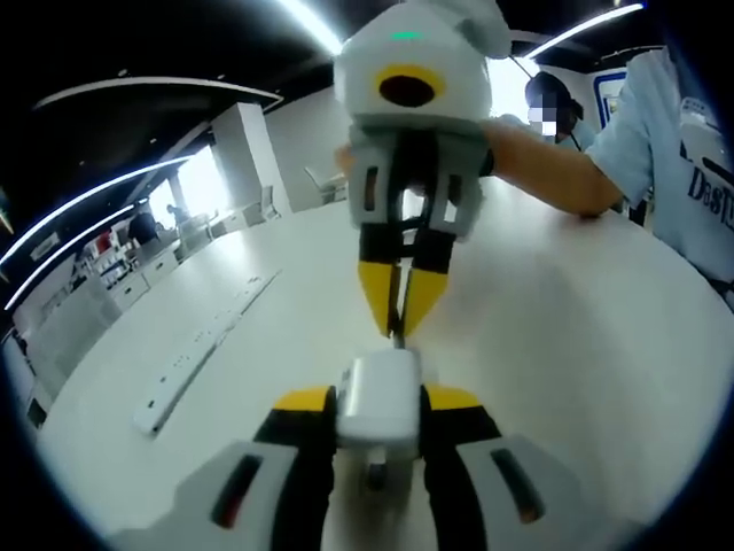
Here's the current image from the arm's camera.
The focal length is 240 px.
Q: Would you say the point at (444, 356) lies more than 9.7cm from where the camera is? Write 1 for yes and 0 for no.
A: 1
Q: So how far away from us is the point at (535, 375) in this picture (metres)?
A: It's roughly 0.106m from the lens.
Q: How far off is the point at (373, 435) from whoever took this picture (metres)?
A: Estimated at 0.074m.
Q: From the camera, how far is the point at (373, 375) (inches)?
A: About 3.7in from the camera.
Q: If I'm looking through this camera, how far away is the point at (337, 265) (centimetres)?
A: Depth: 30.4cm.
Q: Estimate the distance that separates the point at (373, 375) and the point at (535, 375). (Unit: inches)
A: About 3.7in apart.
